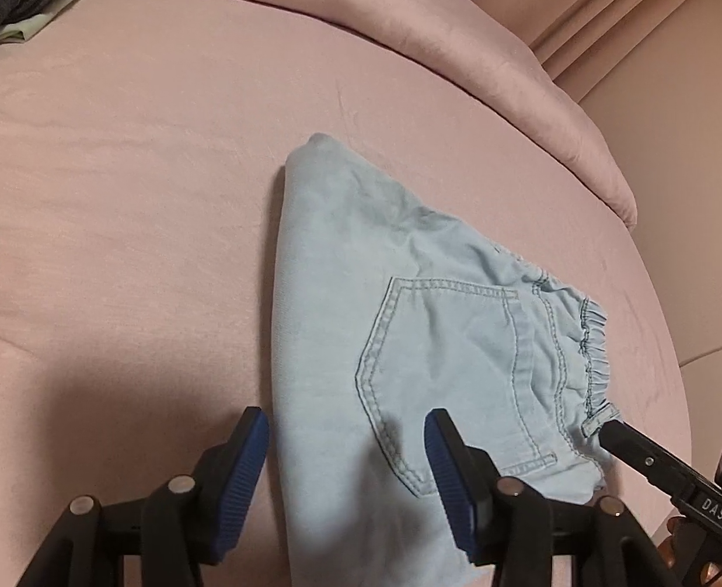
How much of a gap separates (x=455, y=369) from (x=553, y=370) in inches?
3.09

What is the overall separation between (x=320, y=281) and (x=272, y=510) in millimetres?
87

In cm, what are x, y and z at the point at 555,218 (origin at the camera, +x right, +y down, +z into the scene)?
(24.7, -10.0, 40.5)

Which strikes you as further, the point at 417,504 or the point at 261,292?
the point at 261,292

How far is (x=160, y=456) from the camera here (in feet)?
0.32

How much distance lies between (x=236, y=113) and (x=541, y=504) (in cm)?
23.8

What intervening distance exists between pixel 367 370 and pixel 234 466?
0.07 meters

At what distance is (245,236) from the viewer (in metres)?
0.16

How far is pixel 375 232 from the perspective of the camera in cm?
16.4

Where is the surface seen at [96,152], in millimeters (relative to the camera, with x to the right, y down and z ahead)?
(-129, -74, 132)

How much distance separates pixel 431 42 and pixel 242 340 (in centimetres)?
45.5

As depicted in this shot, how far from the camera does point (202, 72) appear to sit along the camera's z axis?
0.20 meters

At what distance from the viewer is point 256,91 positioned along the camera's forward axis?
21.7 centimetres

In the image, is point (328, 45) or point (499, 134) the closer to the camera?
point (328, 45)

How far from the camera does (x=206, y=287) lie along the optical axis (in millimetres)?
135

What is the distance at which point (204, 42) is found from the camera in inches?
8.79

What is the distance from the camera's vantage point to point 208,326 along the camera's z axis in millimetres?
128

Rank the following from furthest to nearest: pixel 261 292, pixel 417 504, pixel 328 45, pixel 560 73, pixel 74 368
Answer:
pixel 560 73, pixel 328 45, pixel 261 292, pixel 417 504, pixel 74 368

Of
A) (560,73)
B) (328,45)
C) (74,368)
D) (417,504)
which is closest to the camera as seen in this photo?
(74,368)

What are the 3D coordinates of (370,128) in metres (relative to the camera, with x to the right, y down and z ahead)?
(0.008, -0.130, 0.264)

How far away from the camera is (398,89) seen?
1.113ft

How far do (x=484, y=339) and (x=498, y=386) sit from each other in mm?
25

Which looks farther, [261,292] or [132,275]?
[261,292]
